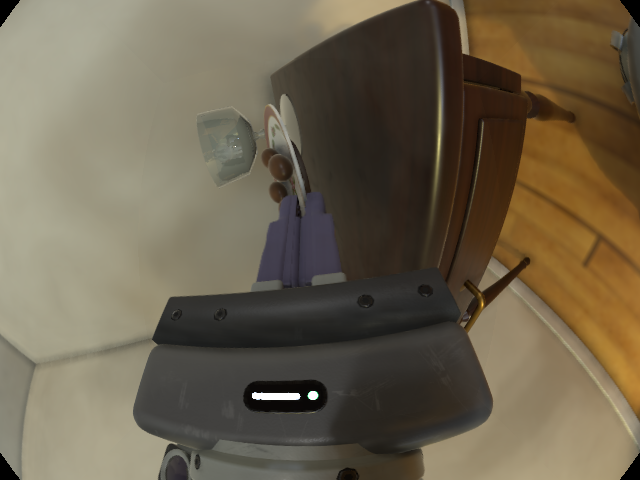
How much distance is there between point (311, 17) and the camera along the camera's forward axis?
30.8 centimetres

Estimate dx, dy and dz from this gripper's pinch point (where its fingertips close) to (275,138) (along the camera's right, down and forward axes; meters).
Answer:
(-0.032, -0.076, 0.047)

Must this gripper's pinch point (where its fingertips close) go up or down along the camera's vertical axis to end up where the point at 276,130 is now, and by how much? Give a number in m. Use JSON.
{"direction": "up", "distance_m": 0.075}

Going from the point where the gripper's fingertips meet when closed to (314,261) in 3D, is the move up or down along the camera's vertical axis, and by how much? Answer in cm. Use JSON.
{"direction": "down", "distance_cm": 2.7}

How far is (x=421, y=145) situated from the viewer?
100 millimetres

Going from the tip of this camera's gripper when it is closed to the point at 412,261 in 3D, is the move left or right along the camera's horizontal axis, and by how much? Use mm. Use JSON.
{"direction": "right", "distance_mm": 71}

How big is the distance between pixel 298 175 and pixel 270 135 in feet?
0.351

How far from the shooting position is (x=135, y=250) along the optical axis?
432 millimetres

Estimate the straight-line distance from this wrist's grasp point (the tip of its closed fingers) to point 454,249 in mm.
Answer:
119

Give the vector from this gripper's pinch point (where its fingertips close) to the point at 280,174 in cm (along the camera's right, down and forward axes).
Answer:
(-1.9, -2.9, 0.9)

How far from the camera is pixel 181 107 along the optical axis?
329 millimetres

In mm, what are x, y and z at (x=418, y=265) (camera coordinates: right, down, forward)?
(64, 17, 141)

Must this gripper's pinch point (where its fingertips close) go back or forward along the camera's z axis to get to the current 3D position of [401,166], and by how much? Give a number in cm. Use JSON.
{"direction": "back", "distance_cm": 3.0}

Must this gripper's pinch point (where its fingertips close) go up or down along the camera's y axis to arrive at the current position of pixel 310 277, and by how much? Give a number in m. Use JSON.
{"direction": "down", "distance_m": 0.032}

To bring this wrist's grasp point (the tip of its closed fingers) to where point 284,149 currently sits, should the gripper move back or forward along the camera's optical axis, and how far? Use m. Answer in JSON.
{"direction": "forward", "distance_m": 0.035}

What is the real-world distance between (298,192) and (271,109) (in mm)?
70

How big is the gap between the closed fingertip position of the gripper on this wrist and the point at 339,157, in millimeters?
79

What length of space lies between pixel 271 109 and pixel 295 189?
0.071 meters

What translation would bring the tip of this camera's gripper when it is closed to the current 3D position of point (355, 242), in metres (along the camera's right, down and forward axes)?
(0.046, 0.021, 0.084)

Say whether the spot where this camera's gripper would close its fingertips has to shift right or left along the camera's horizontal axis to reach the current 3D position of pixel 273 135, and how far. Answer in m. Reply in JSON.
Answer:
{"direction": "left", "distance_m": 0.034}
